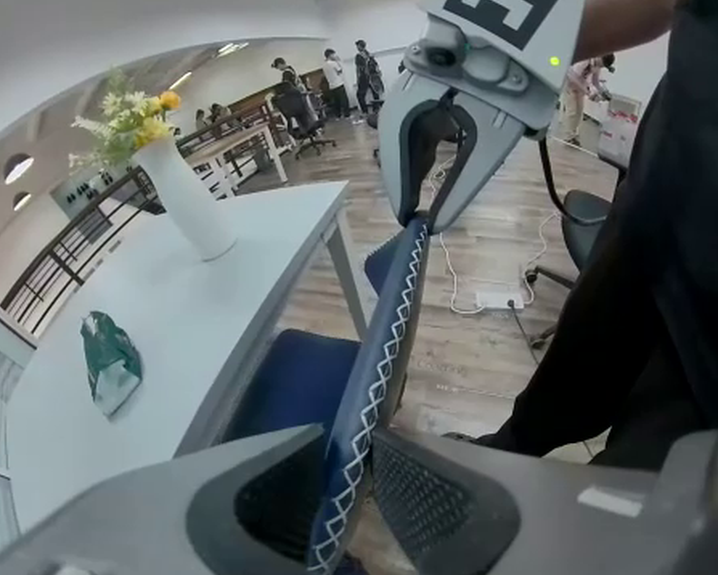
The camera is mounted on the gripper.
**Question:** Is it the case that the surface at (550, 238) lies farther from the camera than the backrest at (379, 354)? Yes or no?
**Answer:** Yes

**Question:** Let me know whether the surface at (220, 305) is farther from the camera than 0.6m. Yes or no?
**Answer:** No

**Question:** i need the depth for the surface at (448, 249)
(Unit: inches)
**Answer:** 57.7in or so.

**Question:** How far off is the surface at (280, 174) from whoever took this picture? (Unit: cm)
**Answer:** I'd say 294.8cm.

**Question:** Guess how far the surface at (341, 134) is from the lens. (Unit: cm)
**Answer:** I'd say 426.1cm.

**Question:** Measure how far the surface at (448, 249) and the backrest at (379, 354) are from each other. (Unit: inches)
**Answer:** It comes to 58.1in.

